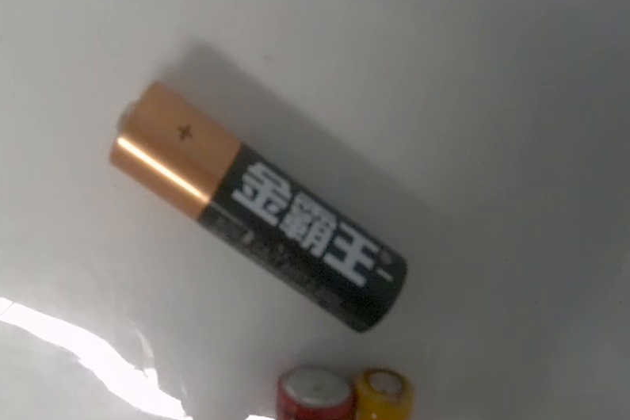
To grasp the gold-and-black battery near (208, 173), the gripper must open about 1.4 centimetres.
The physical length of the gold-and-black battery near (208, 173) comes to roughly 5.0 centimetres.
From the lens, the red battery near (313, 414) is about 9.6 centimetres away.
